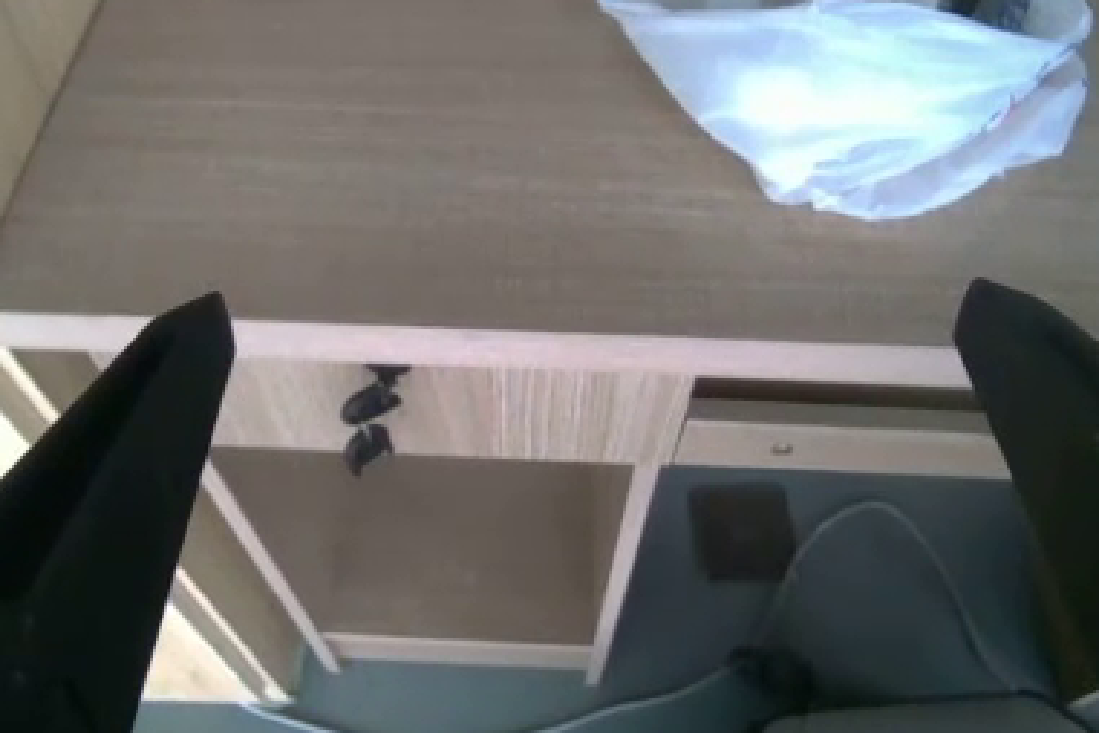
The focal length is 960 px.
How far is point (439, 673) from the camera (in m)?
1.005
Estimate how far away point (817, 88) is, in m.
0.387
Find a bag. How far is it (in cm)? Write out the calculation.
Pixel: (878, 99)
Edge pixels: (618, 21), (1088, 21)
Span in pixels = 1088 - 618 = 470 px
True span ≈ 19.8 cm
Depth = focal length · true span / span in pixels = 960 · 19.8 / 470 = 40.4 cm
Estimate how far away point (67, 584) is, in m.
0.085
